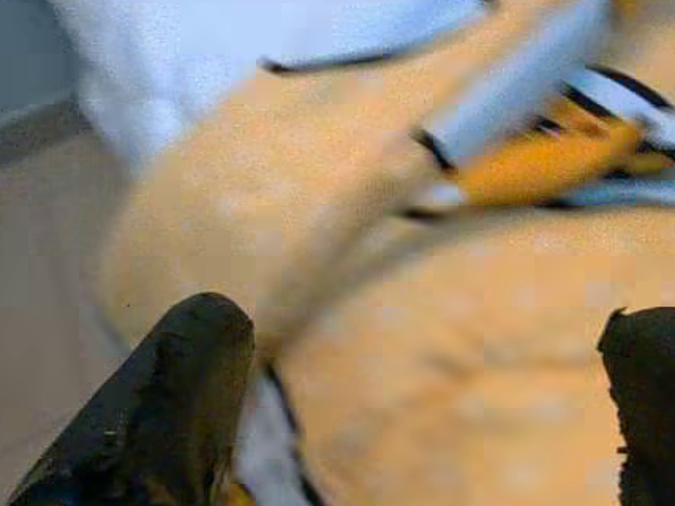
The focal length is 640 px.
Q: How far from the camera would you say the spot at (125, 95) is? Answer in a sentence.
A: The spot at (125, 95) sits 45.3 cm from the camera.
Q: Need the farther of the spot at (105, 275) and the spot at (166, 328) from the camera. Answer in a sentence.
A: Given the spot at (105, 275) and the spot at (166, 328), the farther one from the lens is the spot at (105, 275).
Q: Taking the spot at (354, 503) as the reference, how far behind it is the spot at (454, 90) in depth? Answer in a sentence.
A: The difference in camera distance, the spot at (454, 90) minus the spot at (354, 503), is 4.7 cm.
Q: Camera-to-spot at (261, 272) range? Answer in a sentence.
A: From the lens, the spot at (261, 272) is about 25.3 cm away.
